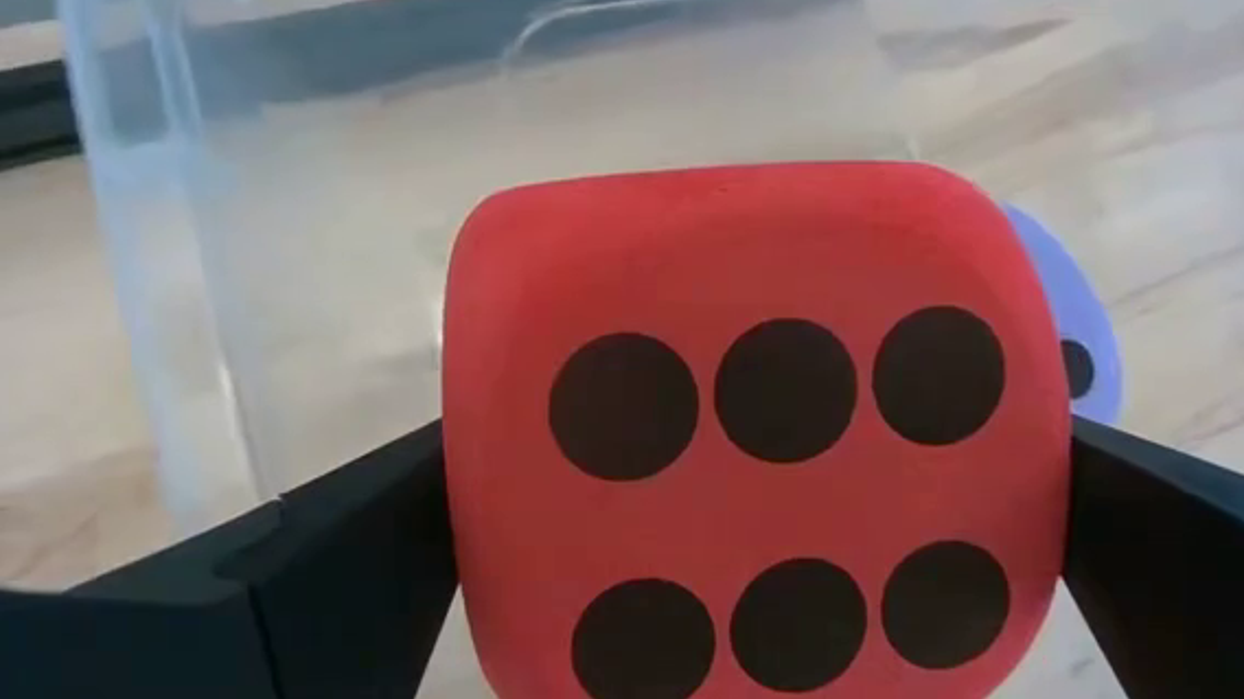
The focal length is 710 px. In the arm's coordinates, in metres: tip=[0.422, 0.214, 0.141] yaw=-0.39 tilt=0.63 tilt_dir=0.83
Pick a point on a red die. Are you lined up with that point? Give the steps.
Red die: at (758, 426)
Spot straight below the gripper: (761, 440)
Offset right in the image: about -0.010 m
Offset up in the image: about -0.001 m
Image right, in the arm's axes = (cos(yaw), sin(yaw)) = (cos(-0.39), sin(-0.39)) = (0.925, -0.380)
Image up, in the arm's axes = (-sin(yaw), cos(yaw)) = (0.380, 0.925)
Move = offset right * image right + offset up * image up = -0.010 * (0.925, -0.380) + (-0.001) * (0.380, 0.925) = (-0.010, 0.003) m
New position = tip + move = (0.422, 0.214) + (-0.010, 0.003) = (0.412, 0.217) m
Length of the move = sqrt((-0.010)^2 + 0.003^2) = 0.010 m
Lined up (within 0.02 m)? 0.010 < 0.02, so yes
